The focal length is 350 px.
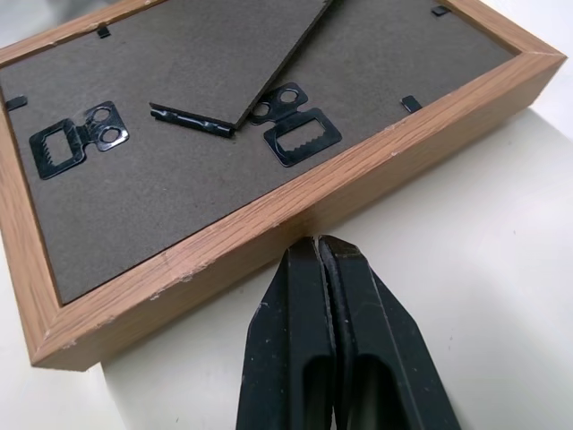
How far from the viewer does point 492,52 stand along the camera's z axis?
11.4cm

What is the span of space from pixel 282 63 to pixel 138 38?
2.41 inches

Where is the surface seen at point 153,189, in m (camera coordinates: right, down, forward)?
(-0.036, -0.007, 0.099)

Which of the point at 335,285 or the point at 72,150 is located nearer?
the point at 335,285

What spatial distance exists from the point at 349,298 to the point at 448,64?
0.091 meters

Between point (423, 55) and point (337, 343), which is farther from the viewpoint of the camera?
point (423, 55)

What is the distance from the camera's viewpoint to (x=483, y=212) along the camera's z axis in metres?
0.114

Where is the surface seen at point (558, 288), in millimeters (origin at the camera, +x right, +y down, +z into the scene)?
(82, 22, 103)

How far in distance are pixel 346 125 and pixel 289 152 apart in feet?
0.063

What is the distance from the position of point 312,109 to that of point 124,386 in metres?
0.098

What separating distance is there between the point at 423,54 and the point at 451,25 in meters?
0.018

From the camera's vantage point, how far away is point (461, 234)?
0.366 ft

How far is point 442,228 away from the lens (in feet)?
0.371

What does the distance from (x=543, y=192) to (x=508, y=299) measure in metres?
0.041

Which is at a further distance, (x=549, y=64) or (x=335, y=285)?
(x=549, y=64)

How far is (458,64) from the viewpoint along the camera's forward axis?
11.3 centimetres

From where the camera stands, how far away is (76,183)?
10.2cm

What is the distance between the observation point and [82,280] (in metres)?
0.085

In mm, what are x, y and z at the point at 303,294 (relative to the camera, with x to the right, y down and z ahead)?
(4, 15, 68)

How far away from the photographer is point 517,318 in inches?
3.92

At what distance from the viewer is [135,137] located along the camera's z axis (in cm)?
10.9
